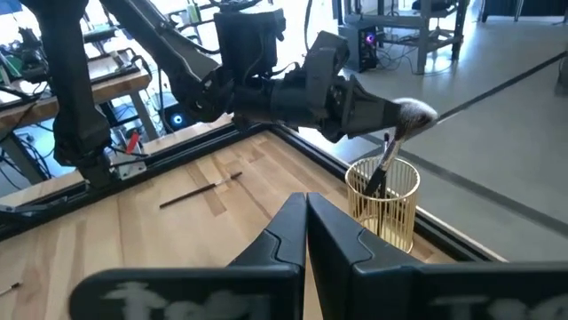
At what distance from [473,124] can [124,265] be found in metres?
2.368

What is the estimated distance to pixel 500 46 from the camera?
333.8 centimetres

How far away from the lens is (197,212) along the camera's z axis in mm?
481

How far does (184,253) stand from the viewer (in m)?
0.410

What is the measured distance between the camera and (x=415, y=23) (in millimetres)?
2948

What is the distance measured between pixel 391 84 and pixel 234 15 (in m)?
2.945

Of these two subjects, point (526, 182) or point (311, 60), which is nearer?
point (311, 60)

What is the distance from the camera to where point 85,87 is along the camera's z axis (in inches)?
18.42

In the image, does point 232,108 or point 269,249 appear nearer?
point 269,249

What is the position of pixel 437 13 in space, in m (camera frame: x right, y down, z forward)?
(1.685, -1.563, 3.123)

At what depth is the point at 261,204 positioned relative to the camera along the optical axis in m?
0.474

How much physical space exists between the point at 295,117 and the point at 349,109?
6.2 centimetres

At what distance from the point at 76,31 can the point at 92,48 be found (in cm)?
251.3

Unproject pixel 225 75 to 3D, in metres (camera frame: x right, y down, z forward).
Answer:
(-0.065, -0.095, 0.334)

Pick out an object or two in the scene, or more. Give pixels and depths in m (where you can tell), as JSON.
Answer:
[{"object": "glass cup", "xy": [382, 202]}, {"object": "fluffy brush", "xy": [404, 120], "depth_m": 0.303}]

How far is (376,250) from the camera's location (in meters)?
0.064

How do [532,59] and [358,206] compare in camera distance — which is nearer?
[358,206]

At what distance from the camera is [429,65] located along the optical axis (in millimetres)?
3206
